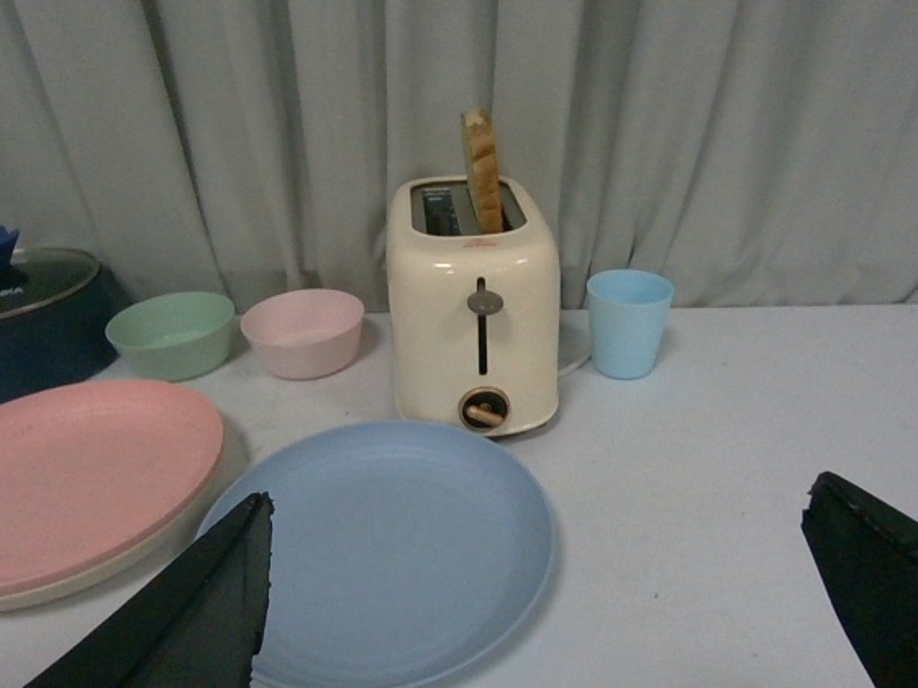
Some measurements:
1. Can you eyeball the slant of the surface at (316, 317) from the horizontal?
62 degrees
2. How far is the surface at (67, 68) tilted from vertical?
6 degrees
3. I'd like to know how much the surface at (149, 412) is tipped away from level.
37 degrees
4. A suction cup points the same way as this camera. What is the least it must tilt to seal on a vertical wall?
30 degrees
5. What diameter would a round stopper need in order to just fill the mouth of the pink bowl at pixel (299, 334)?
109 mm
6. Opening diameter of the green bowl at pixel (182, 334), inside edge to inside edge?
108 mm
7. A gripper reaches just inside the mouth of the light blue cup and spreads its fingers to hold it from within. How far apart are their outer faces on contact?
69 mm
